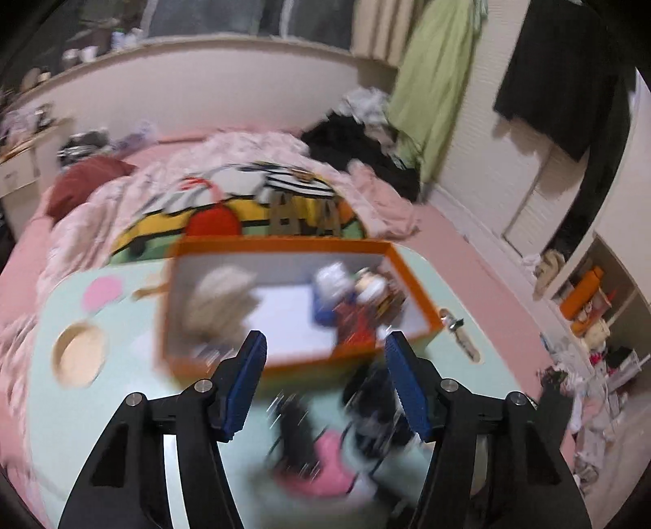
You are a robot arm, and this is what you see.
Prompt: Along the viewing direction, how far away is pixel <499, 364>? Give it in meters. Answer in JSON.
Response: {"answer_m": 0.274}

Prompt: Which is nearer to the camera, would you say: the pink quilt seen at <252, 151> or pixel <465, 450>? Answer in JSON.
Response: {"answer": "pixel <465, 450>"}

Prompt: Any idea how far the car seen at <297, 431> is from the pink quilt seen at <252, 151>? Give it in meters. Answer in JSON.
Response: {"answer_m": 0.807}

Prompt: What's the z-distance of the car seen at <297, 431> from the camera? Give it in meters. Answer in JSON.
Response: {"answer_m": 0.157}

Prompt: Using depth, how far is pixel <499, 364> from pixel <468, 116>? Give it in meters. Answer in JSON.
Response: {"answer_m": 1.044}

